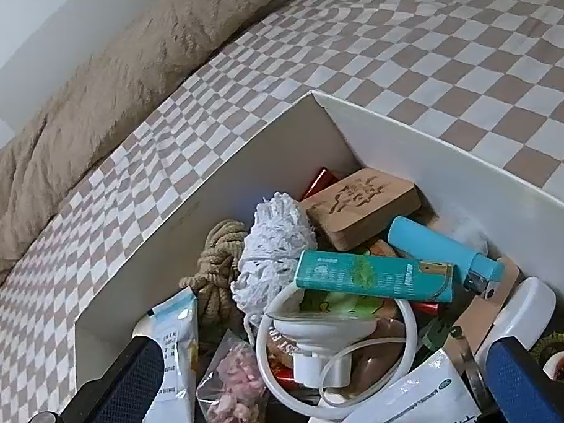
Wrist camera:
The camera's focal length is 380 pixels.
[request] Given a maximum jaw aperture of 0.0084 metres, is the teal lighter too wide to be grasped between the jaws?
[reply] Yes
[request] Please state how far the teal lighter located at (x=386, y=277) has to travel left/right, up/down and forward/back, in directions relative to the camera, to get to the white box located at (x=286, y=165). Give it in metres.
[reply] Left by 0.059 metres, then up by 0.071 metres, then forward by 0.097 metres
